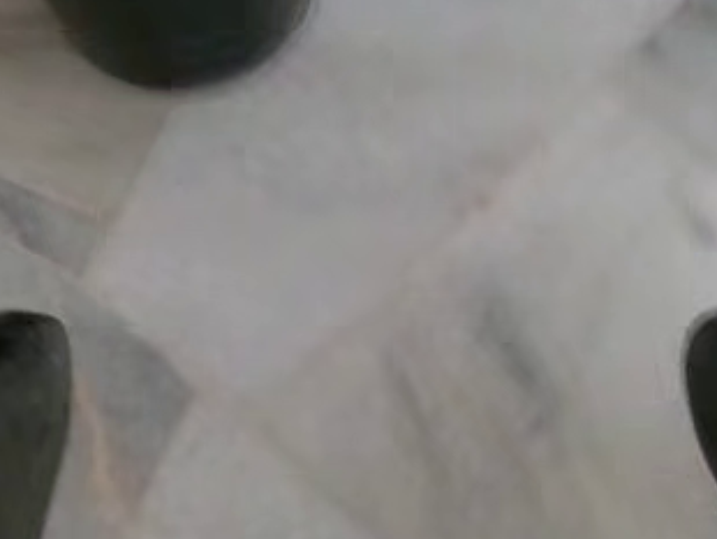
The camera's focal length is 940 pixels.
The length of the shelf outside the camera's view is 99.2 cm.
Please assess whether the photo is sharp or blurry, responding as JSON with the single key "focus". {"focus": "blurry"}
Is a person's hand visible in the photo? No, none is visible.
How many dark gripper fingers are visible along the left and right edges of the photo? There are two dark gripper fingers visible along the side edges.
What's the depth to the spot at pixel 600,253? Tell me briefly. Estimated at 735 mm.
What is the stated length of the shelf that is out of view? 99.2 cm
